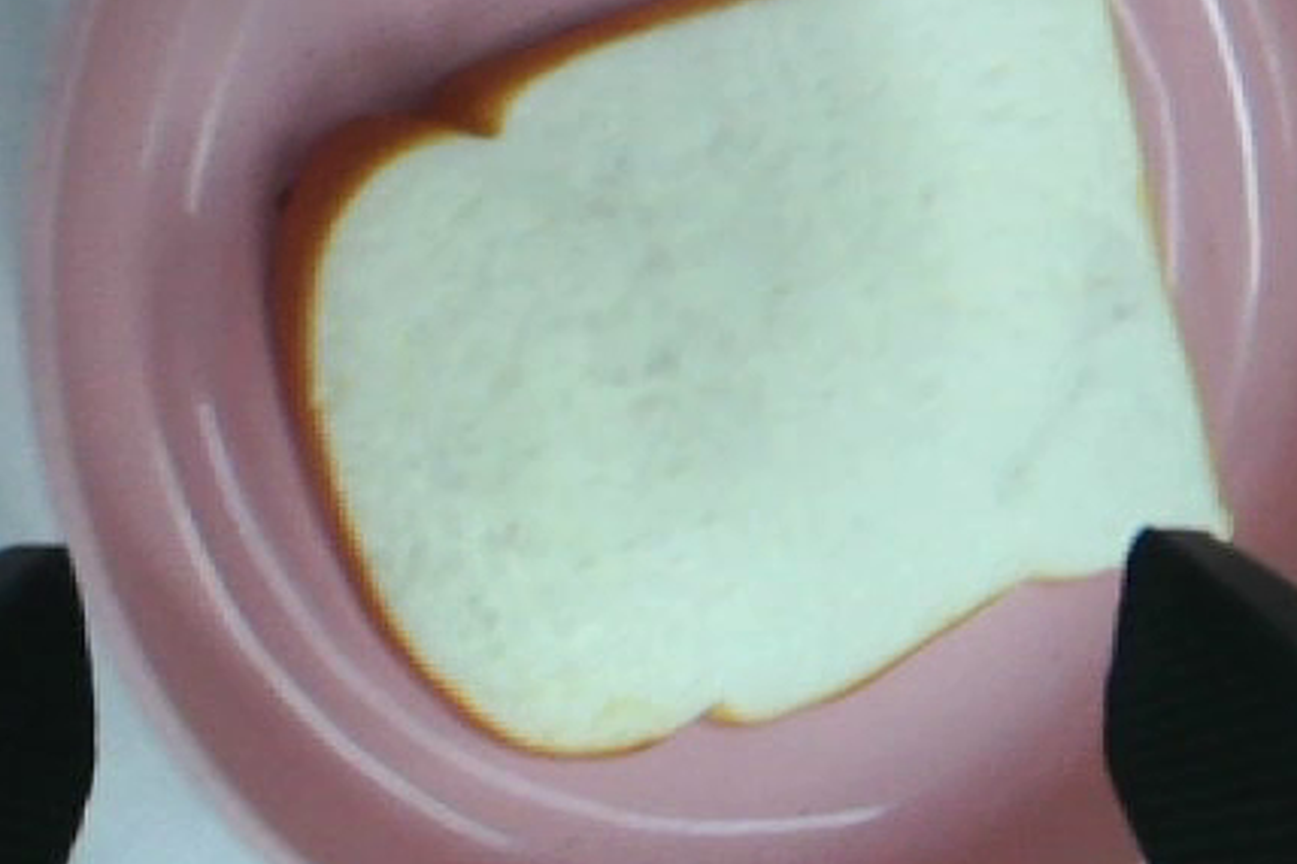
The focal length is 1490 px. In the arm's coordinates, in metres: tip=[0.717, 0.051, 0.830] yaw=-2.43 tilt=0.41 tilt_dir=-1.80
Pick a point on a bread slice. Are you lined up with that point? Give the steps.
Bread slice: at (734, 344)
Where the gripper would land: (397, 430)
Gap right in the picture ≈ 0.045 m
Gap up in the picture ≈ 0.008 m
Picture right, in the arm's axes = (cos(yaw), sin(yaw)) = (cos(-2.43), sin(-2.43)) = (-0.757, -0.653)
Picture up, in the arm's axes = (-sin(yaw), cos(yaw)) = (0.653, -0.757)
Move = gap right × picture right + gap up × picture up = 0.045 × (-0.757, -0.653) + 0.008 × (0.653, -0.757) = (-0.029, -0.035) m
New position = tip + move = (0.717, 0.051) + (-0.029, -0.035) = (0.688, 0.016) m
Length of the move = √((-0.029)² + (-0.035)²) = 0.045 m
Lined up (within 0.02 m)? 0.045 ≥ 0.02, so no
